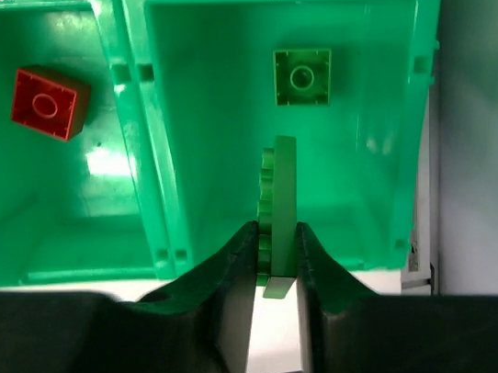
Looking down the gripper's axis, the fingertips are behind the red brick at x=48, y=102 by 84 mm.
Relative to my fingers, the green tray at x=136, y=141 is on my left.
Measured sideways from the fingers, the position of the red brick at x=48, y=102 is 132 mm left.
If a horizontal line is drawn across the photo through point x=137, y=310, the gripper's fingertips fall above it.
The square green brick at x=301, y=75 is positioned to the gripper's right.
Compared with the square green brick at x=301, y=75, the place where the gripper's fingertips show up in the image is lower.
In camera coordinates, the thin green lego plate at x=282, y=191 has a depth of 147 mm.
